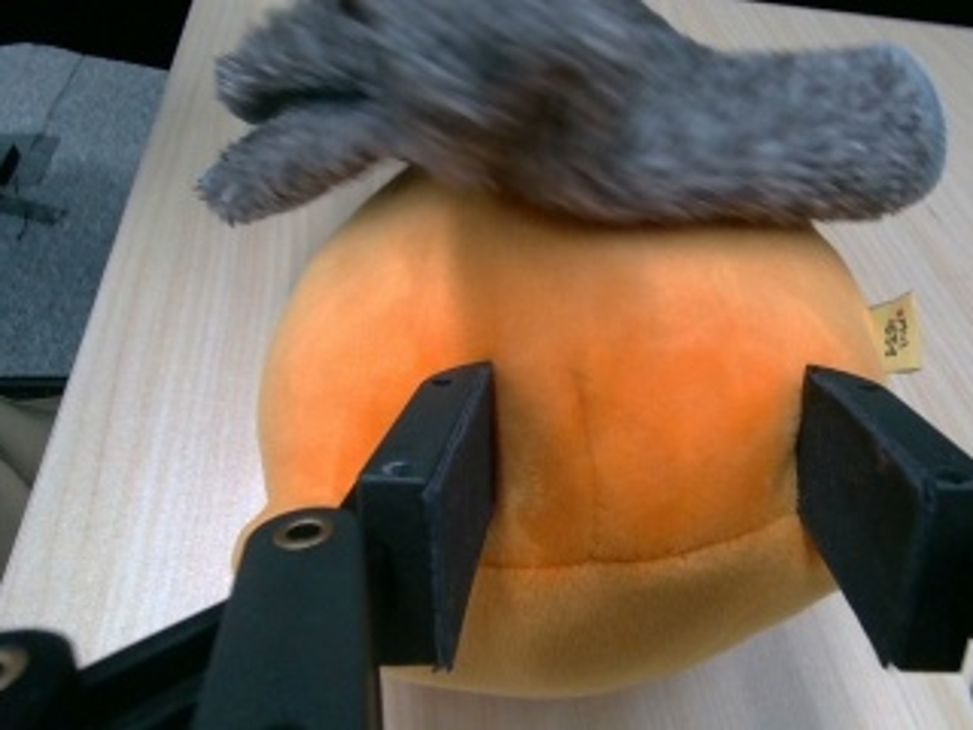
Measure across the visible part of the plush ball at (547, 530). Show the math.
Physical size ≈ 6.8 cm
Edge pixels: (524, 693), (592, 230)
Size in pixels = √((592 − 524)² + (693 − 230)²) = 468 px
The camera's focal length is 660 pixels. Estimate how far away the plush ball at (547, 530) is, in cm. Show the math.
Distance from the camera = focal length × physical size / size in pixels = 660 × 6.8 / 468 = 9.6 cm
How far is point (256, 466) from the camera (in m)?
0.177
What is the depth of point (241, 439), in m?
0.181
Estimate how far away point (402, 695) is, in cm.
14.9
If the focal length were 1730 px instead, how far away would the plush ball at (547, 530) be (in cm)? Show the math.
Distance from the camera = focal length × physical size / size in pixels = 1730 × 6.8 / 468 = 25.1 cm
